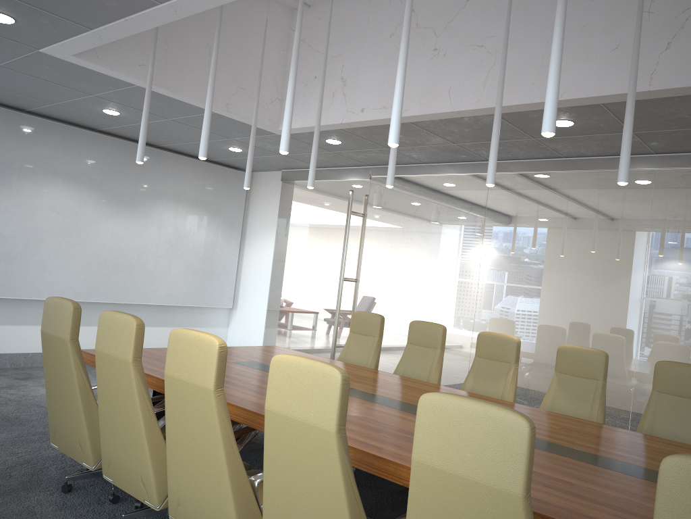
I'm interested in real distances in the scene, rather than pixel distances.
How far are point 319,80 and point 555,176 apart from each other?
122 inches

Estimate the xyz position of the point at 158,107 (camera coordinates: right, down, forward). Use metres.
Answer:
(-2.20, -1.79, 7.04)

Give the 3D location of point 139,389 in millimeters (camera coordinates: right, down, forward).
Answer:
(-1203, 758, 3493)

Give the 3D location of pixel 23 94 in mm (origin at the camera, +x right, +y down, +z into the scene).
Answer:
(-3871, -1978, 7204)

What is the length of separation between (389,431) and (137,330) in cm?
159

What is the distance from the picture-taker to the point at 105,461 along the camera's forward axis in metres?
3.89

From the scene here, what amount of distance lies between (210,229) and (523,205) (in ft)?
17.7

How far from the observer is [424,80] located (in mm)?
6076

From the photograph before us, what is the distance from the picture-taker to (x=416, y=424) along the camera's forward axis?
2.19 metres

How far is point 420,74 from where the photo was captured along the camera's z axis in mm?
6119

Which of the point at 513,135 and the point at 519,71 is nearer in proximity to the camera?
the point at 519,71

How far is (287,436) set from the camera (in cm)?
263

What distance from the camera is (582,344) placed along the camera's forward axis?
694cm

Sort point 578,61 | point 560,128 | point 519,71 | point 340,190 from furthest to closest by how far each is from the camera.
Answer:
1. point 340,190
2. point 560,128
3. point 519,71
4. point 578,61

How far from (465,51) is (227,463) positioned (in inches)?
176

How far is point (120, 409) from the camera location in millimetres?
3635

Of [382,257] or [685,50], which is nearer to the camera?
[685,50]

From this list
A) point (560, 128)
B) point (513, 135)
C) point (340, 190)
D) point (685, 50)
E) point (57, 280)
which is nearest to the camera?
point (685, 50)

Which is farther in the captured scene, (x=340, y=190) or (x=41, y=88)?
(x=340, y=190)

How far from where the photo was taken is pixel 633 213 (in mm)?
6709

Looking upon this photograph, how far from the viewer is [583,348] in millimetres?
5207

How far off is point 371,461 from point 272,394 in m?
0.73

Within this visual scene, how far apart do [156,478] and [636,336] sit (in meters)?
5.29
